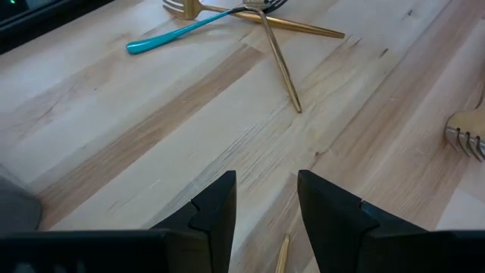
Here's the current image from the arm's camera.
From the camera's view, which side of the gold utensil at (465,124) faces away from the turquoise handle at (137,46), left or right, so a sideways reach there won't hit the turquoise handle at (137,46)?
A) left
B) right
B) right
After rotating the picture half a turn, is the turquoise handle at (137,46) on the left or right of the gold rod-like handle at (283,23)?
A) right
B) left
A) right
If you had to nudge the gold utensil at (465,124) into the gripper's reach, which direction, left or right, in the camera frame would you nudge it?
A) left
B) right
A) left
